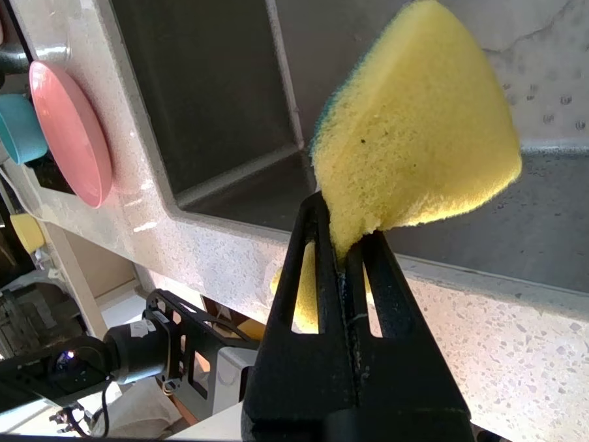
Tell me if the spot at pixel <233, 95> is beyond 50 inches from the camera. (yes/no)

No.

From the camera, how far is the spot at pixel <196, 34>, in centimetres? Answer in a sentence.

The distance between the lens and the spot at pixel <196, 34> is 50 centimetres.

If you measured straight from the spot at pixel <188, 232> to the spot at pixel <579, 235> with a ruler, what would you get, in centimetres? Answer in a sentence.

From the spot at pixel <188, 232> to the spot at pixel <579, 235> it is 36 centimetres.

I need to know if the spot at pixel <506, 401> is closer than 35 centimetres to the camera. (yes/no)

Yes.

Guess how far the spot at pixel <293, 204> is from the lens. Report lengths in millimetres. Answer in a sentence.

In camera coordinates, the spot at pixel <293, 204> has a depth of 423 millimetres.

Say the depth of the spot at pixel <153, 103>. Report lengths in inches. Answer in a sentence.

The depth of the spot at pixel <153, 103> is 19 inches.

